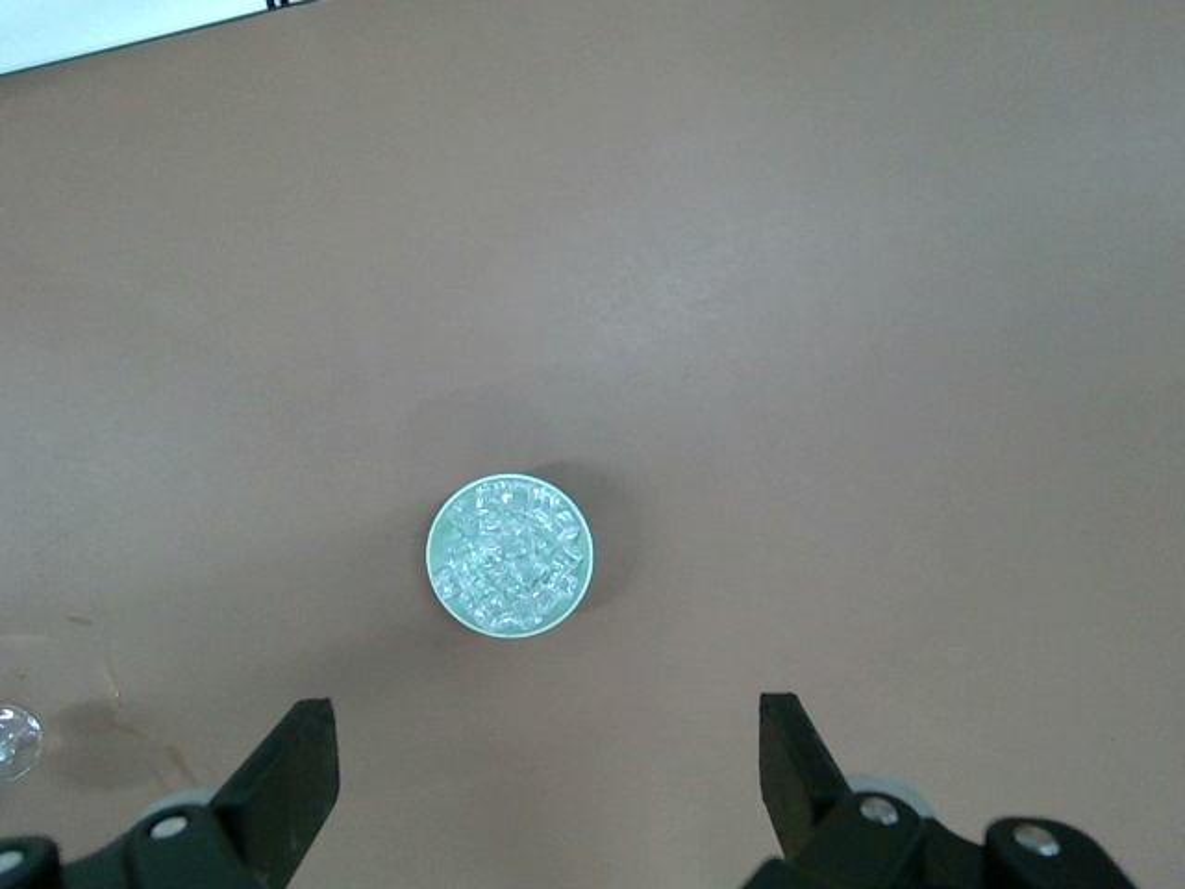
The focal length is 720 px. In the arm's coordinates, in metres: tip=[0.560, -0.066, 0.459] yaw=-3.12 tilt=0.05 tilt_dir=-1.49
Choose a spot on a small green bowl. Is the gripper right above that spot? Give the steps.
Small green bowl: pixel (508, 554)
Where the gripper would land: (581, 480)
Error right in the image ≈ -0.060 m
Error up in the image ≈ -0.057 m
Image right, in the arm's axes = (cos(yaw), sin(yaw)) = (cos(-3.12), sin(-3.12)) = (-1.000, -0.022)
Image up, in the arm's axes = (-sin(yaw), cos(yaw)) = (0.022, -1.000)
Move = error right × image right + error up × image up = -0.060 × (-1.000, -0.022) + (-0.057) × (0.022, -1.000) = (0.059, 0.058) m
Target = tip + move = (0.560, -0.066) + (0.059, 0.058) = (0.619, -0.008) m
Length of the move = √(0.059² + 0.058²) = 0.083 m
Lined up (within 0.02 m)? 0.083 ≥ 0.02, so no
